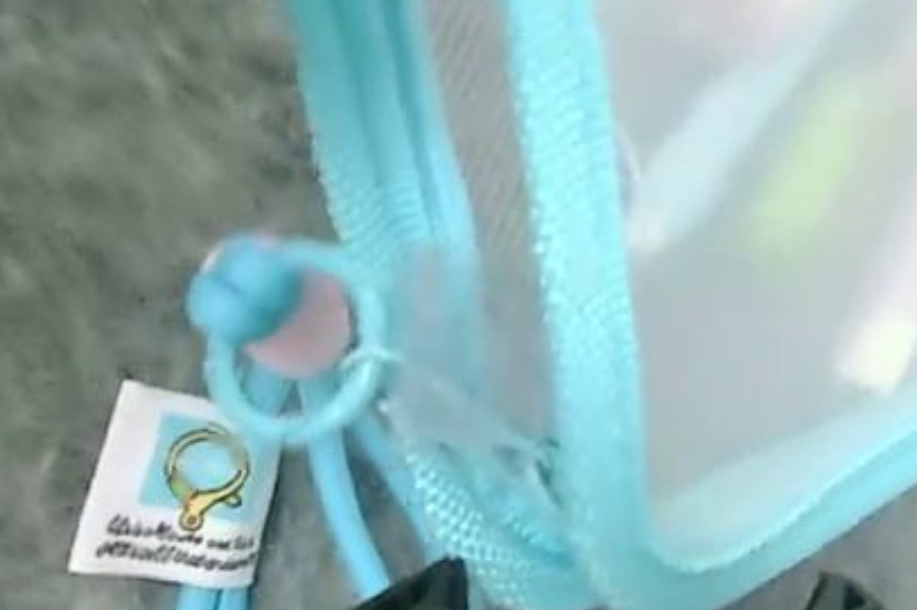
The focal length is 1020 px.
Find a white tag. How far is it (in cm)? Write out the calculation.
Pixel: (179, 495)
Endpoints: (158, 578), (202, 398)
Apparent size = sqrt((202 - 158)**2 + (578 - 398)**2) = 185 px
True size ~ 2.9 cm
Distance from the camera = focal length * true size / apparent size = 1020 * 2.9 / 185 = 16.0 cm
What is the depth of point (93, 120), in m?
0.16
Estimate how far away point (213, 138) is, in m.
0.17
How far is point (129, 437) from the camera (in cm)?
16.1
